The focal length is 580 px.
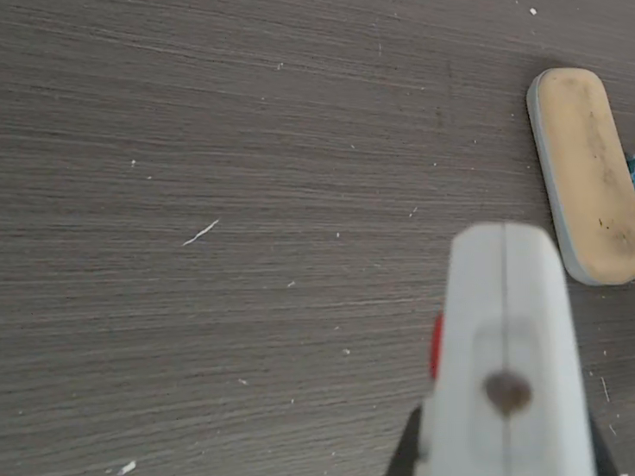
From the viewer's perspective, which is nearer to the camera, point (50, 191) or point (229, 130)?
point (50, 191)

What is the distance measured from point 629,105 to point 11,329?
510 mm

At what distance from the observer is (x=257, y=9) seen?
0.45m

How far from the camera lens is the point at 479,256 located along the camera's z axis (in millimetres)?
85

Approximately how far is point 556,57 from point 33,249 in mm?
429

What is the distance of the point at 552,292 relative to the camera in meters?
0.08

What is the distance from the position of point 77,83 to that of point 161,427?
0.643 feet

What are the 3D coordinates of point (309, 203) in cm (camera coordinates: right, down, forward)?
(-0.2, -2.4, 42.0)

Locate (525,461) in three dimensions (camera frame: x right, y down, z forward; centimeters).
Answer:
(2.3, 2.3, 6.5)

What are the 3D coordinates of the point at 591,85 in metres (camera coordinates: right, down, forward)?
(0.236, -0.121, 0.457)

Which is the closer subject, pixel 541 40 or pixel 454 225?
pixel 454 225

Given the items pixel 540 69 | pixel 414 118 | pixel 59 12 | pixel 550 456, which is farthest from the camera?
pixel 540 69

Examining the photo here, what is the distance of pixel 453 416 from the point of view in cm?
7.1

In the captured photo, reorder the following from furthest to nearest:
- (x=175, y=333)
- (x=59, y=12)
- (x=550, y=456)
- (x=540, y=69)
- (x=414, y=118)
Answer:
(x=540, y=69) → (x=414, y=118) → (x=59, y=12) → (x=175, y=333) → (x=550, y=456)

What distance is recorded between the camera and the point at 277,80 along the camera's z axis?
437 mm

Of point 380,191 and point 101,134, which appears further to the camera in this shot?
point 380,191

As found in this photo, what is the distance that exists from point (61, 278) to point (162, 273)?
4.8cm

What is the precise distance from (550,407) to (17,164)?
1.227ft

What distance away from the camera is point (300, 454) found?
0.38 meters

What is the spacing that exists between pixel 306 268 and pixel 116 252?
0.11 metres

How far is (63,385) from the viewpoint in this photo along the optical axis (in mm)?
367

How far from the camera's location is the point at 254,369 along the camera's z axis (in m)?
0.39

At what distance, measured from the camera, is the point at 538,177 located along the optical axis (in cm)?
47.2
